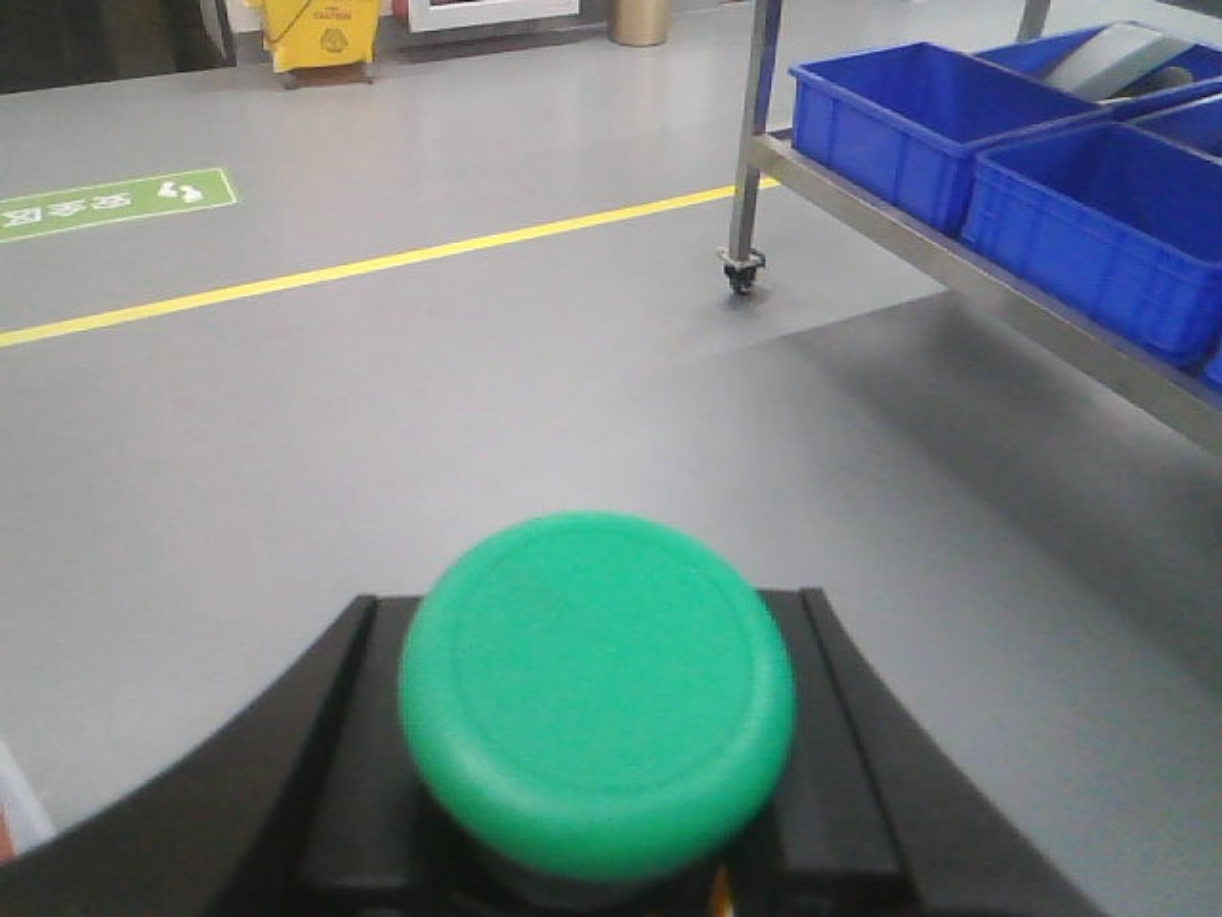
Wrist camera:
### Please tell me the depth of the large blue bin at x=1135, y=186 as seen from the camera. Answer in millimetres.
1580 mm

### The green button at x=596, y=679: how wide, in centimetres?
3.9 cm

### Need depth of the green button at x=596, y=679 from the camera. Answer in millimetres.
90 mm

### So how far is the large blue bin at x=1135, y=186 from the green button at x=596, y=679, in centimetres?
179.3 cm

